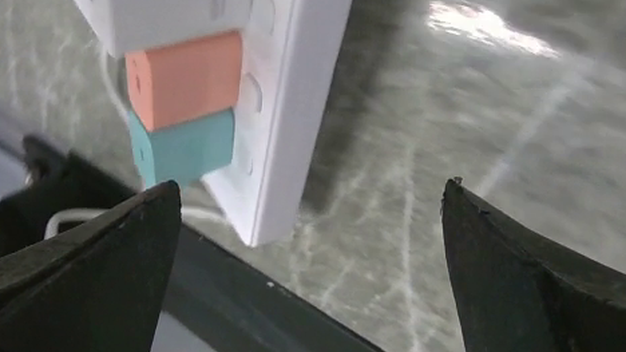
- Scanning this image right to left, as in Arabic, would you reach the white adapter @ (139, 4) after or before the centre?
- after
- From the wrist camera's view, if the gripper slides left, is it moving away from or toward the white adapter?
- toward
